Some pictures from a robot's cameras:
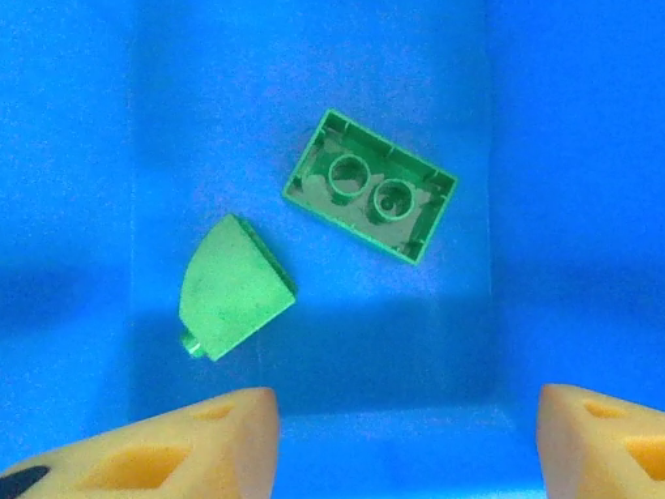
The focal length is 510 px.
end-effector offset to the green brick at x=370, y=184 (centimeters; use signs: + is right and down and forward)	[-1.2, -1.0, +9.0]
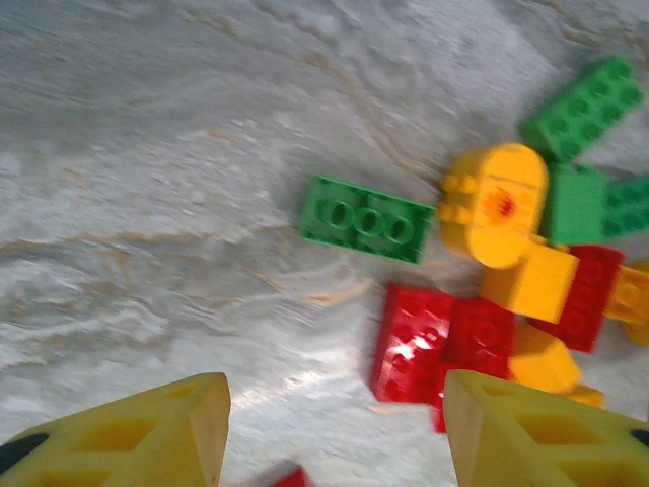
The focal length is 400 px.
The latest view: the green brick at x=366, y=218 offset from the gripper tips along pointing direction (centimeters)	11.6
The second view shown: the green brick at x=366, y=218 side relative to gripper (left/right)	right
